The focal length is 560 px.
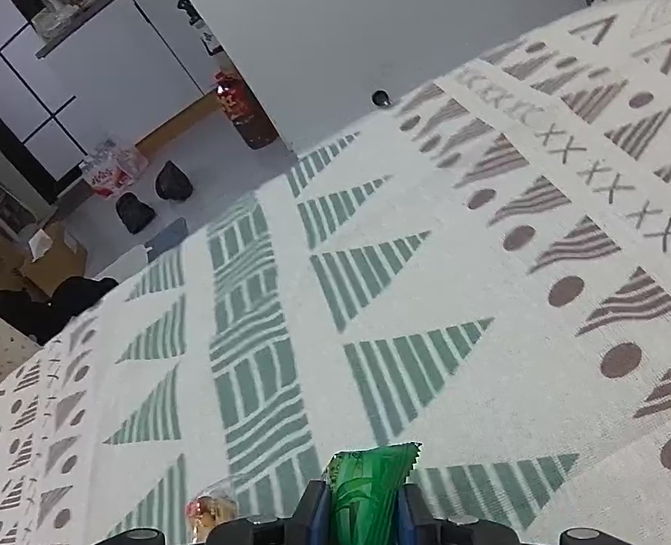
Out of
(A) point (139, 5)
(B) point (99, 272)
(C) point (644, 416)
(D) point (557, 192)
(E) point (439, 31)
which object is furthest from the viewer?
(A) point (139, 5)

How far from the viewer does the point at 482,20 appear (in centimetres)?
132.1

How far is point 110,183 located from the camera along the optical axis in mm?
2346

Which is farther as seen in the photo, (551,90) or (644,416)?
(551,90)

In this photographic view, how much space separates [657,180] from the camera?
250mm

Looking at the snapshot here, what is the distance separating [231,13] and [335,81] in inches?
12.64

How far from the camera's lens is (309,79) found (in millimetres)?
1357

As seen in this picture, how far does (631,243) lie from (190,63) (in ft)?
8.151

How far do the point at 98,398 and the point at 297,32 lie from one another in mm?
1122

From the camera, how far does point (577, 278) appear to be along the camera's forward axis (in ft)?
0.780

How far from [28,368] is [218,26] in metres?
0.997

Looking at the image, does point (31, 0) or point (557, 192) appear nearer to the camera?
point (557, 192)

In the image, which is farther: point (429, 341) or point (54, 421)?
point (54, 421)

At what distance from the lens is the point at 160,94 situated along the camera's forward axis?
243.7 centimetres

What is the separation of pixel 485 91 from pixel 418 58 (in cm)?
106.1

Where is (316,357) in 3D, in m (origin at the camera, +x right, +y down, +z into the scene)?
(-0.010, 0.045, 0.294)

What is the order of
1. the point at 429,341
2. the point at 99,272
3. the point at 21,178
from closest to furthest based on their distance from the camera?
the point at 429,341, the point at 99,272, the point at 21,178

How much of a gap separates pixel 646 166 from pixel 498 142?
4.03 inches

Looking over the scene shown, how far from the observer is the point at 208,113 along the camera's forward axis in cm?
248.3

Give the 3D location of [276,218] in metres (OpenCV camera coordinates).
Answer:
(-0.045, -0.042, 0.428)

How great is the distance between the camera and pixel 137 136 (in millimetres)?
2535

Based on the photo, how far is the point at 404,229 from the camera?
1.087 feet

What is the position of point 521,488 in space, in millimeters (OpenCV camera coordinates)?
(68, 78, 184)
